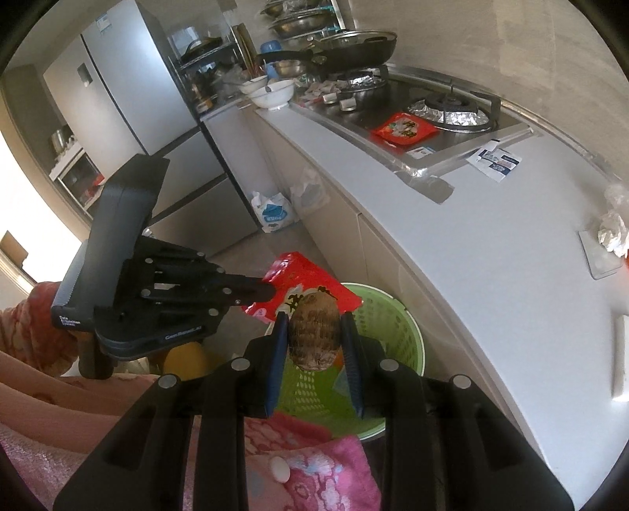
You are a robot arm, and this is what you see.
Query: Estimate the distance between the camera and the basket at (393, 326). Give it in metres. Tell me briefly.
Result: Somewhere near 0.423 m.
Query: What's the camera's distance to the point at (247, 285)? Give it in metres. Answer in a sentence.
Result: The depth is 0.194 m.
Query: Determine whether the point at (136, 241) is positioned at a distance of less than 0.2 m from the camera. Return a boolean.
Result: True
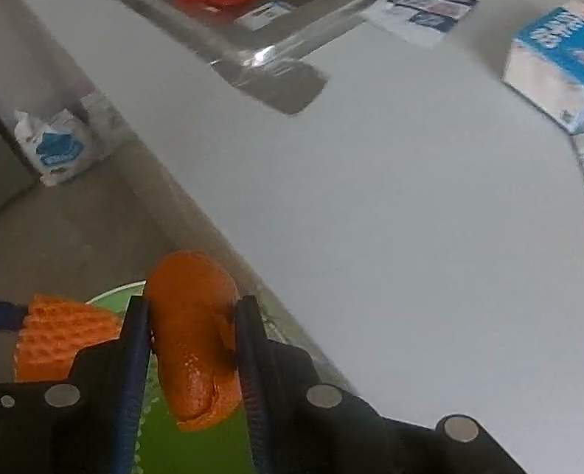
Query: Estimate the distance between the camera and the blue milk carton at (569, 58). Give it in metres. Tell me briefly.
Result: Somewhere near 0.236 m.
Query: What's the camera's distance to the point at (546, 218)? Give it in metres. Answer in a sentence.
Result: The depth is 0.230 m.
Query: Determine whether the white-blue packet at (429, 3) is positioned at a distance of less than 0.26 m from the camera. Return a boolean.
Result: False
